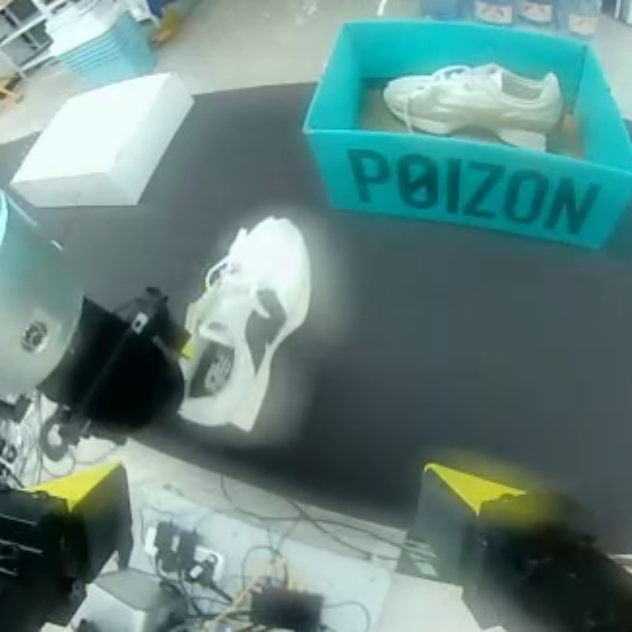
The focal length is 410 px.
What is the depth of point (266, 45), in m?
2.103
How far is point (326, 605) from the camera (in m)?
0.926
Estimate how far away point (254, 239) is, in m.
0.521
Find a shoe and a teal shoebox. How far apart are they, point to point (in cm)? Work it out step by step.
Shoe: at (256, 299), depth ≈ 48.5 cm
Teal shoebox: at (458, 181), depth ≈ 43.3 cm
Difference in the image plane ≈ 27.8 cm
Depth difference = 48.5 − 43.3 = 5.2 cm
Straight-line distance = √(difference in the image plane² + depth difference²) = √(27.8² + 5.2²) = 28.3 cm
